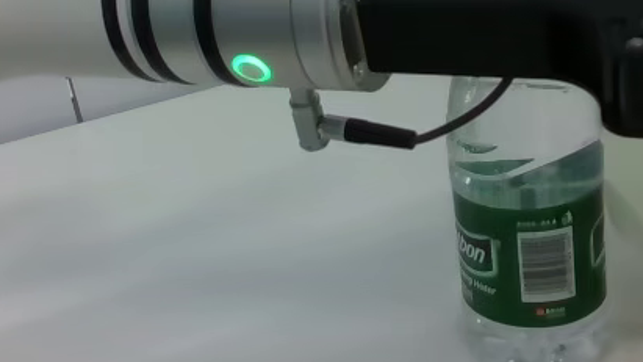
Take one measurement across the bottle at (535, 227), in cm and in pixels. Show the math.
Physical size ≈ 5.7 cm
Edges: (457, 230), (603, 226)
Apparent size = √((603 - 457)² + (230 - 226)²) = 146 px
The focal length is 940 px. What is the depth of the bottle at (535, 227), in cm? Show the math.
Depth = focal length · physical size / apparent size = 940 · 5.7 / 146 = 36.7 cm
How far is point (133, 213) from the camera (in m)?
0.610
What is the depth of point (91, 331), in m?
0.485
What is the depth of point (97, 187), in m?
0.657
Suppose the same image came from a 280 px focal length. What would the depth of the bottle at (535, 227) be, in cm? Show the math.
Depth = focal length · physical size / apparent size = 280 · 5.7 / 146 = 10.9 cm
